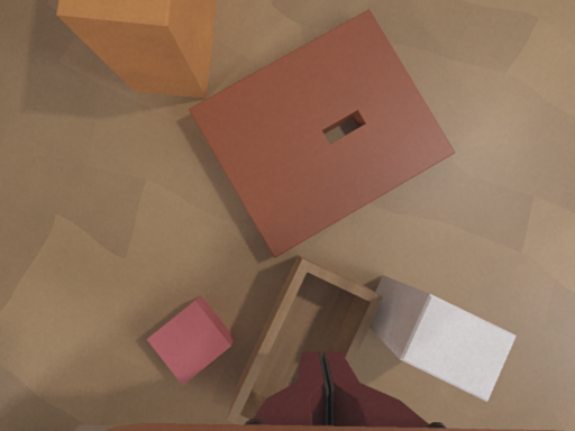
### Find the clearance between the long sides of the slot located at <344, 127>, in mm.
About 8 millimeters

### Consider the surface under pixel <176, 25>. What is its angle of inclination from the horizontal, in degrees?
About 90°

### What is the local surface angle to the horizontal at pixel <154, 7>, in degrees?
About 0°

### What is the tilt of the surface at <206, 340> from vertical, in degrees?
About 90°

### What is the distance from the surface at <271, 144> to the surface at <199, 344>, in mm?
About 96 millimeters

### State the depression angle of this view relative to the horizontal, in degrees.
About 87°

